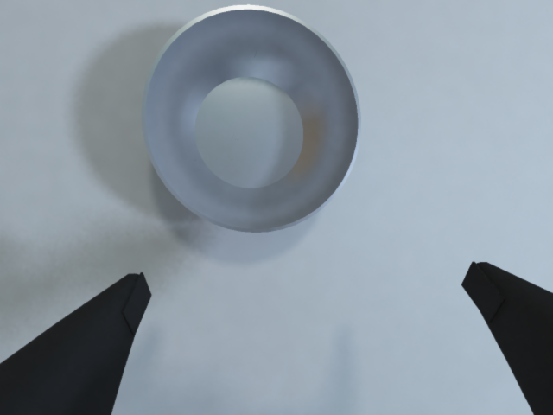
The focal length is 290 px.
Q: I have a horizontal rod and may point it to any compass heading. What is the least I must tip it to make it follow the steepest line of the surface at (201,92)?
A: 38 degrees
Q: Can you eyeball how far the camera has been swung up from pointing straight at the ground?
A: 13 degrees
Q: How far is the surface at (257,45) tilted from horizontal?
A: 55 degrees
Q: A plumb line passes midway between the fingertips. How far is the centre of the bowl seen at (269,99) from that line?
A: 2.2 in
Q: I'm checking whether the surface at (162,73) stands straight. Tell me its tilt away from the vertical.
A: 9 degrees
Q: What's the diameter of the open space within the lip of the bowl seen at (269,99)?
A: 3.7 in
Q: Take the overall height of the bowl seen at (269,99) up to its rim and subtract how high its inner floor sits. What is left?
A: 1.2 in
